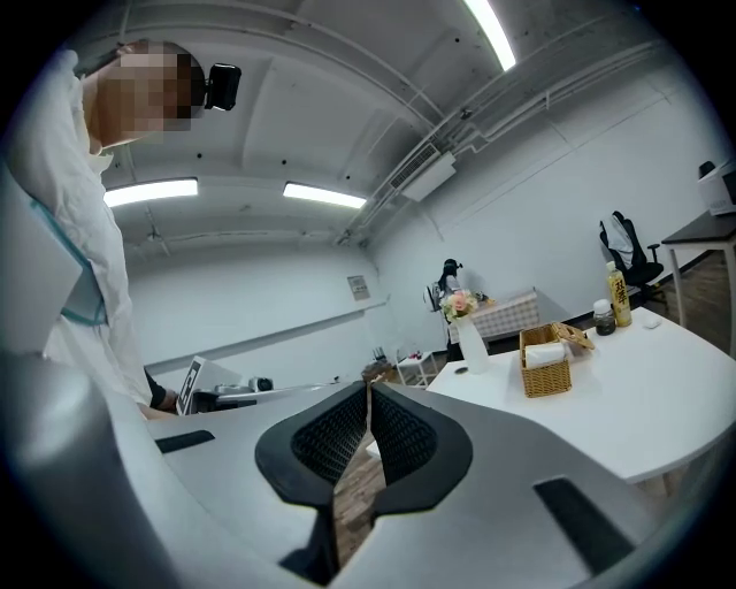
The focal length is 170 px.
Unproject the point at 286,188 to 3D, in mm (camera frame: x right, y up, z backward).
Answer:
(-890, 1179, -1637)

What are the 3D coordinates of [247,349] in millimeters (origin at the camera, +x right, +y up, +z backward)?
(-1672, -750, -2089)

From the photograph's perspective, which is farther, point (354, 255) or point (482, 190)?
point (354, 255)

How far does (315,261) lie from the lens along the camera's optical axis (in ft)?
10.365

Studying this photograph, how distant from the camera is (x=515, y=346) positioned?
6.551ft

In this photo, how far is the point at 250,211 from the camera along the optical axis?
2159 mm

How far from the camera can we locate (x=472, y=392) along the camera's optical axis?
18.72 inches

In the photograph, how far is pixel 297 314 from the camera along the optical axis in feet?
8.719

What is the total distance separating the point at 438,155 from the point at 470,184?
0.731 m

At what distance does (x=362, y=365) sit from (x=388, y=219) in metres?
2.986

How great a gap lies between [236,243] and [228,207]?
62.8 cm

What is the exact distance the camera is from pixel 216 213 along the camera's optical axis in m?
1.874

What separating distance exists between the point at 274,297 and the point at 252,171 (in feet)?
5.806

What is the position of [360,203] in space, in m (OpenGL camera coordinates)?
(-0.110, 1.356, -2.380)

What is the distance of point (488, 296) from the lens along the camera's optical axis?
7.837 ft

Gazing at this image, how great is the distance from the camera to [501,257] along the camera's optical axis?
2154 mm

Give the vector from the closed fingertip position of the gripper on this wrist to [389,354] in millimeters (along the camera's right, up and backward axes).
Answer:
(449, -1187, -3390)

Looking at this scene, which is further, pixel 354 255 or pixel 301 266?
pixel 354 255

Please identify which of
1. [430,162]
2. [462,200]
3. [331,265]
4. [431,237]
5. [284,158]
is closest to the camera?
[284,158]

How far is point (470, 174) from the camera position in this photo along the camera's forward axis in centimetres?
219.2

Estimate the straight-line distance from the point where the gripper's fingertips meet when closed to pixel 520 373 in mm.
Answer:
627

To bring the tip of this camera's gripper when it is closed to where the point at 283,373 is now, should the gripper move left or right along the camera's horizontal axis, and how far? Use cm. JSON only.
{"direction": "left", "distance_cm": 122.4}

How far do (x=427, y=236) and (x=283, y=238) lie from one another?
255.8 centimetres

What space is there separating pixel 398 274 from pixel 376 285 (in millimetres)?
580

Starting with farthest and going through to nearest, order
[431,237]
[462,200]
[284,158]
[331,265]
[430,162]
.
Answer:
[331,265] > [431,237] > [462,200] > [430,162] > [284,158]

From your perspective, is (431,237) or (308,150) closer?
(308,150)

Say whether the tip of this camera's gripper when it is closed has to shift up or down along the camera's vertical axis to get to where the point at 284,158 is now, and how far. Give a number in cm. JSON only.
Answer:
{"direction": "up", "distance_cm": 178.5}
